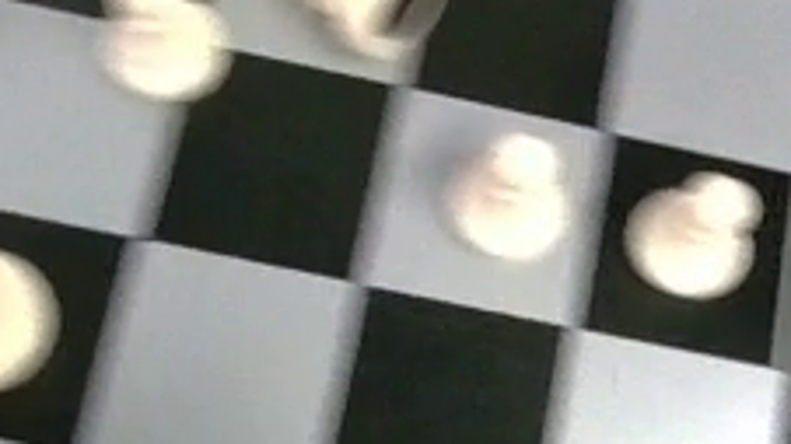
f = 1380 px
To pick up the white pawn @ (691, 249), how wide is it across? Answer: It measures about 0.019m.
